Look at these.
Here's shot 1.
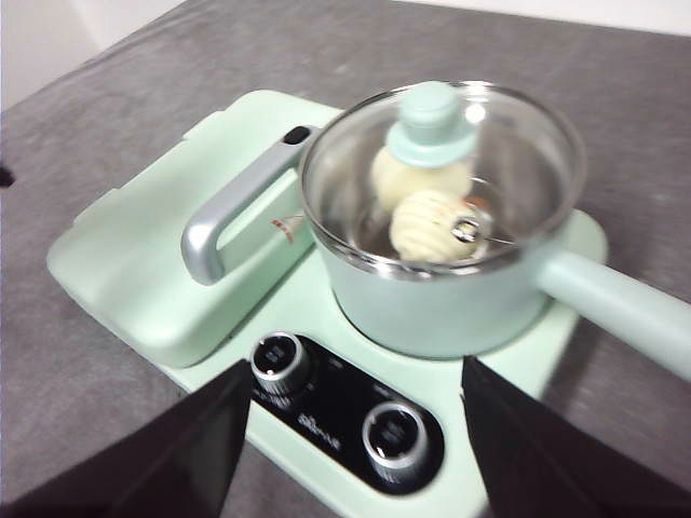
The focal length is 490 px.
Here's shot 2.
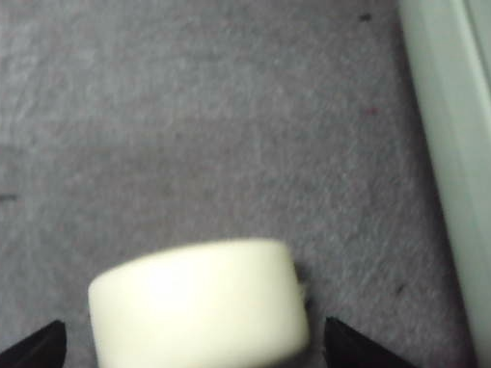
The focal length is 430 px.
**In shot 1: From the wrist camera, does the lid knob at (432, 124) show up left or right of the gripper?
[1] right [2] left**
[1]

